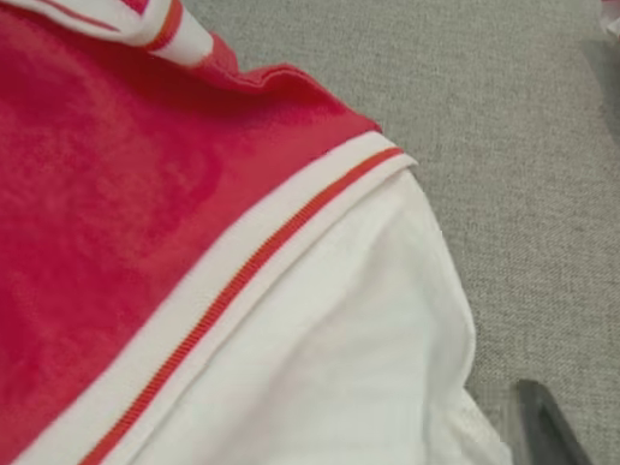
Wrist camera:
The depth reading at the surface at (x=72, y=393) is 12.9 cm.
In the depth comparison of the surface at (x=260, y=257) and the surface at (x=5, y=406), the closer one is the surface at (x=5, y=406).
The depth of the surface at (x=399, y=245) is 15.4 cm.
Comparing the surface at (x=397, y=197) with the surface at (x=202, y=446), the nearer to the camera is the surface at (x=202, y=446).
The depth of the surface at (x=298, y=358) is 13.3 cm.
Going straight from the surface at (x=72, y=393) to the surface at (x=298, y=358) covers 4.6 cm.
